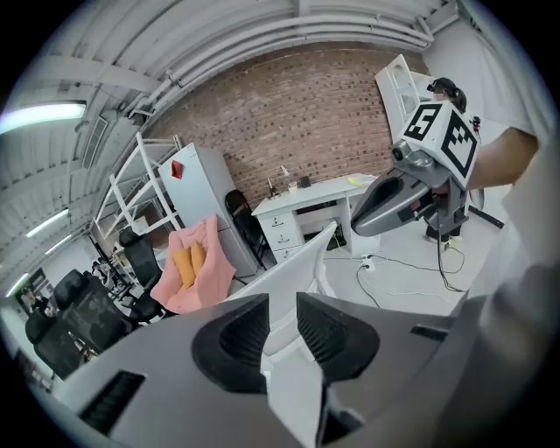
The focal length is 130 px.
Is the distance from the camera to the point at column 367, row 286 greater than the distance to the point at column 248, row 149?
no

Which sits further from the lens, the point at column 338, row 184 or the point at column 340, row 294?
That's the point at column 338, row 184.

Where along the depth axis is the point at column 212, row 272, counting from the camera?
Looks like 0.86 m.

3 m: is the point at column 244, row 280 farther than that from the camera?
no

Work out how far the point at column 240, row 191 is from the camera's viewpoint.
It's about 1.53 m away.

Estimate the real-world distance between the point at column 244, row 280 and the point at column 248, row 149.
Roughly 1.57 m in a straight line.

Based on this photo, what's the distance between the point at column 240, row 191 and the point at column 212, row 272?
Looks like 1.02 m.

